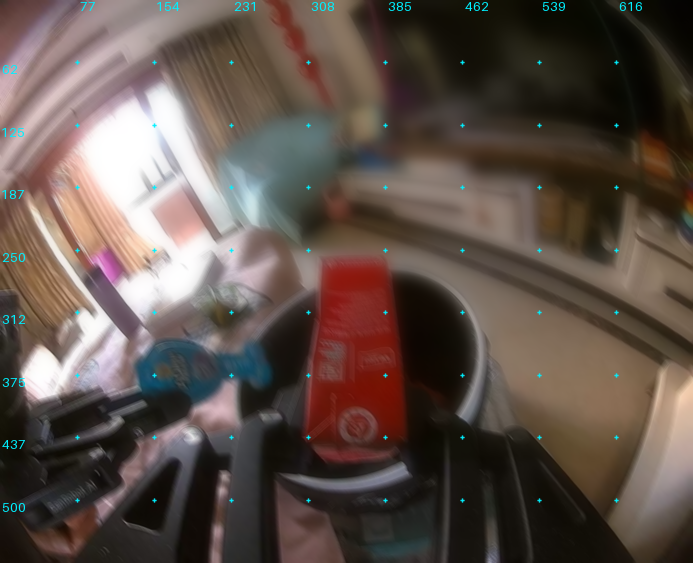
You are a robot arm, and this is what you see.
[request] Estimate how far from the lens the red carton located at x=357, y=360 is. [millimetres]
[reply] 91
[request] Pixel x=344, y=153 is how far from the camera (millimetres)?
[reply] 1482
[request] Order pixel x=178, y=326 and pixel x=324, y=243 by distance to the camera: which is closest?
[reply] pixel x=178, y=326
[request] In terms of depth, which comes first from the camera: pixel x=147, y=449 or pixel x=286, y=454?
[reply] pixel x=286, y=454
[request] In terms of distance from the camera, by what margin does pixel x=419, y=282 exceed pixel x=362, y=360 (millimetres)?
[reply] 145
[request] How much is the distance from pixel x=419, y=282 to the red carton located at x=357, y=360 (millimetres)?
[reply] 160
